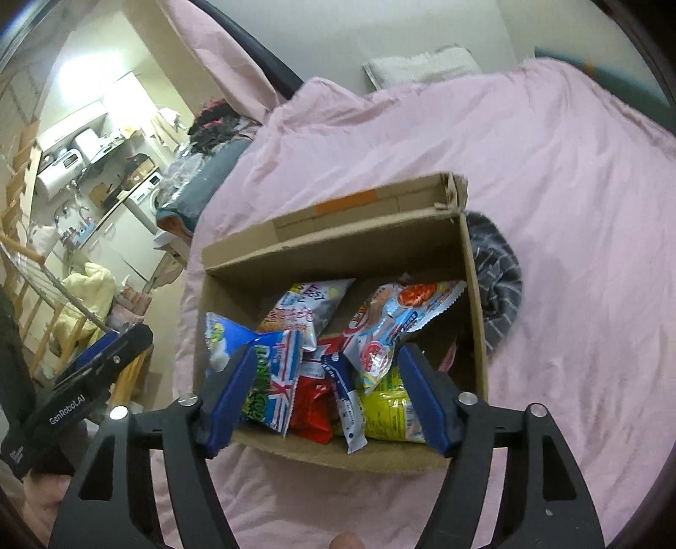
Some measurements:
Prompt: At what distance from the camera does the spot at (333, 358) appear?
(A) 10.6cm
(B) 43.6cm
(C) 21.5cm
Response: C

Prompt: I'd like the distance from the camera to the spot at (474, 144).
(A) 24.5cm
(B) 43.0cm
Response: B

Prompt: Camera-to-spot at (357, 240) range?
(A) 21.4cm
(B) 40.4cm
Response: A

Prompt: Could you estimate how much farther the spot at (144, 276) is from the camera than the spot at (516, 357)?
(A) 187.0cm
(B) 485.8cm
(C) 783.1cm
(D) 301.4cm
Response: A

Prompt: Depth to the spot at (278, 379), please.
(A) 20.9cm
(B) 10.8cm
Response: A

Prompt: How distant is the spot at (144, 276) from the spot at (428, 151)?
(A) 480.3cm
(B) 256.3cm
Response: B

